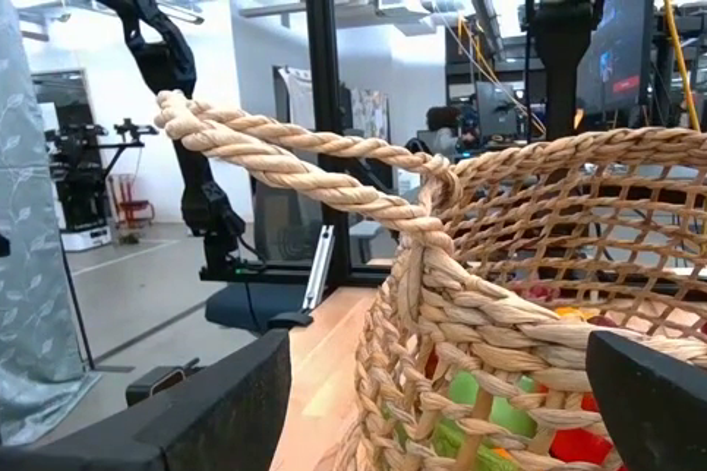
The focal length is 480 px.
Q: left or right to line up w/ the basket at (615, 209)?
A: right
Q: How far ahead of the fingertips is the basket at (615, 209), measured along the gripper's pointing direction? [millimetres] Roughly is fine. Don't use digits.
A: two hundred eighty-four millimetres
